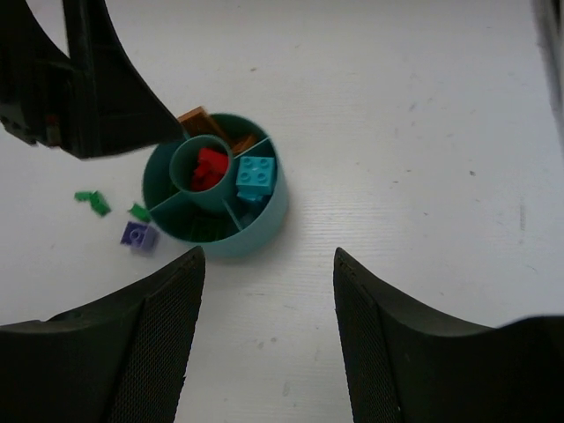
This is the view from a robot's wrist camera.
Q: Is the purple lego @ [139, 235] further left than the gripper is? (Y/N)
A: Y
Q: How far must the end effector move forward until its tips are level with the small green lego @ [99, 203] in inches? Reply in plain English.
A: The small green lego @ [99, 203] is 8.8 inches ahead.
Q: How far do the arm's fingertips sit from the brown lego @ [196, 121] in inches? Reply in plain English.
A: 10.3 inches away.
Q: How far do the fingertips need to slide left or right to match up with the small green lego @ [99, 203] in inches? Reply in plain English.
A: 9.6 inches to the left to line up with the small green lego @ [99, 203].
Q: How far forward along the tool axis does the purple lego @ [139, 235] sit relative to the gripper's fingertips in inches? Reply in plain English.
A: Looks like 6.7 inches.
